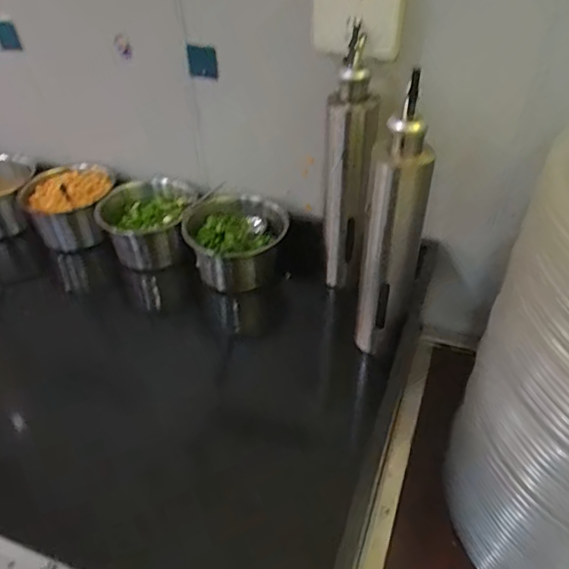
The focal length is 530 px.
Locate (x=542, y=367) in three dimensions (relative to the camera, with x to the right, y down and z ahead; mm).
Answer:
(214, 69, 436)

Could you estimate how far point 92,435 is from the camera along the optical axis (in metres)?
1.10

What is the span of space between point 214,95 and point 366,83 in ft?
0.84

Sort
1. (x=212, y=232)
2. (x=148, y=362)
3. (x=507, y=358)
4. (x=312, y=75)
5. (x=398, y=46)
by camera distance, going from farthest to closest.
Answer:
(x=148, y=362) > (x=312, y=75) > (x=212, y=232) > (x=398, y=46) > (x=507, y=358)

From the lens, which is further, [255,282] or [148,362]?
[148,362]

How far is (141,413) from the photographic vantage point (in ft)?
3.65

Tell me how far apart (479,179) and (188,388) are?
740mm

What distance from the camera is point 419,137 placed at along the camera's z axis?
0.45 meters

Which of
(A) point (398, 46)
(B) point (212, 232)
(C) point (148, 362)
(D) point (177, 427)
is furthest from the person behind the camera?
(D) point (177, 427)

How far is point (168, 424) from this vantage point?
3.745 feet

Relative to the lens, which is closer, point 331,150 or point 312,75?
point 331,150

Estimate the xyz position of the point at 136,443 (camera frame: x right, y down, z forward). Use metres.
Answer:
(-0.319, 0.342, 1.135)

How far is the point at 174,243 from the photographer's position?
0.70 meters

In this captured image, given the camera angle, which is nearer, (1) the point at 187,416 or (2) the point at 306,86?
(2) the point at 306,86

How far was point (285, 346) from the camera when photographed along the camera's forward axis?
1.09 meters

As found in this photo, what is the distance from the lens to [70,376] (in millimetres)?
1012

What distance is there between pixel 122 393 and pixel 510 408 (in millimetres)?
812

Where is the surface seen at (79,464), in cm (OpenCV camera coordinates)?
(-43.0, 37.8, 110.6)

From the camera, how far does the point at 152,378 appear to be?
107.7 cm

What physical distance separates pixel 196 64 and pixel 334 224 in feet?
0.84

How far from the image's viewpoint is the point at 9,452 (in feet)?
3.30

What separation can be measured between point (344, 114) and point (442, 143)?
0.423 feet

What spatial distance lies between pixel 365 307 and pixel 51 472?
81.2cm
